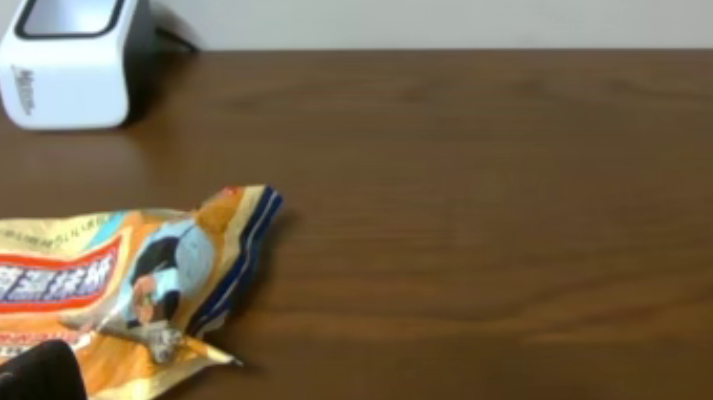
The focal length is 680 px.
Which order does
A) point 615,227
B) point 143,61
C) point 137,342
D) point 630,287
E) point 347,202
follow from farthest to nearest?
point 143,61, point 347,202, point 615,227, point 630,287, point 137,342

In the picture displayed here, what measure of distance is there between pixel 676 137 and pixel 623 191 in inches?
3.48

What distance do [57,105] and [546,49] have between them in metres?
0.40

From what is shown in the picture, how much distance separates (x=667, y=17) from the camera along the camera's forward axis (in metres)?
0.58

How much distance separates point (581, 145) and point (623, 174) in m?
0.04

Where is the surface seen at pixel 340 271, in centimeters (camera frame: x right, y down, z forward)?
(-0.7, 3.7, 36.7)

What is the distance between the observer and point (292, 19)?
1.989 feet

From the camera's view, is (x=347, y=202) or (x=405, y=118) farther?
(x=405, y=118)

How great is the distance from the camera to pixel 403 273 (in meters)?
0.36

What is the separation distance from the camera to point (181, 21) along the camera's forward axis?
0.62m

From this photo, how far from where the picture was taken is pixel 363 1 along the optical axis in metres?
0.59

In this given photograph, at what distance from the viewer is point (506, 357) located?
311mm

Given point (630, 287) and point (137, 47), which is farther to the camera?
point (137, 47)

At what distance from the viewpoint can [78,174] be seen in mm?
464

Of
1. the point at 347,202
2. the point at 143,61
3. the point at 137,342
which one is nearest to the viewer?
the point at 137,342

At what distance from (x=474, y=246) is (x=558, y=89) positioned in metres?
0.21

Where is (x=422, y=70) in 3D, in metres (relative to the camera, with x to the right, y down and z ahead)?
(0.057, -0.111, 0.573)

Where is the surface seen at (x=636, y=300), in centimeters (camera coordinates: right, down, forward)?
(14.0, 5.0, 33.3)

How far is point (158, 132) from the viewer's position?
0.50 meters

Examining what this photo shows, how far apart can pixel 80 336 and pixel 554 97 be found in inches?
14.81

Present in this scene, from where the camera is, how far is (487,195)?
0.41 m

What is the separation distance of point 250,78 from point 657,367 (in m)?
0.40
